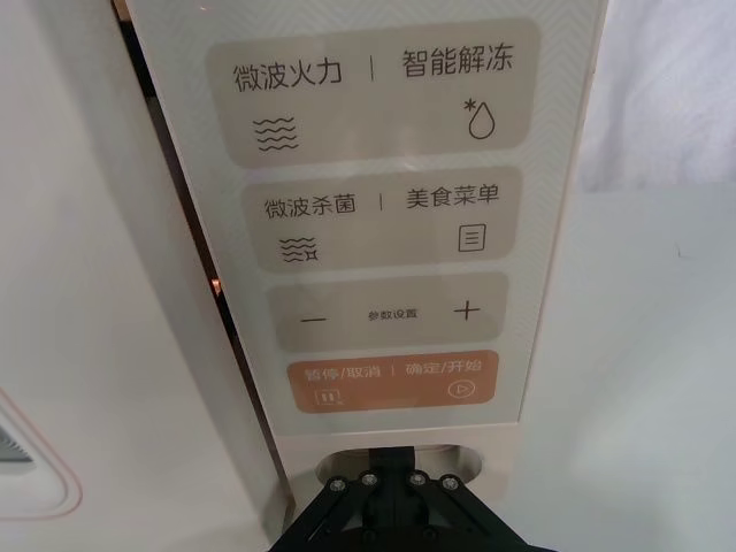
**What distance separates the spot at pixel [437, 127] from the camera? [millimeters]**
I'd estimate 85 millimeters.

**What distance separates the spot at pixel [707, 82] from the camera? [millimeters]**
I'd estimate 397 millimeters.

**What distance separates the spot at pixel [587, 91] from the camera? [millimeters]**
I'd estimate 81 millimeters.

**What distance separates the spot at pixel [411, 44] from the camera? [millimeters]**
I'd estimate 76 millimeters.

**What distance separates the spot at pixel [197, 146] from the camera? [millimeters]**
I'd estimate 87 millimeters.

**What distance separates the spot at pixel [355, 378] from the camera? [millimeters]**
I'd estimate 127 millimeters.

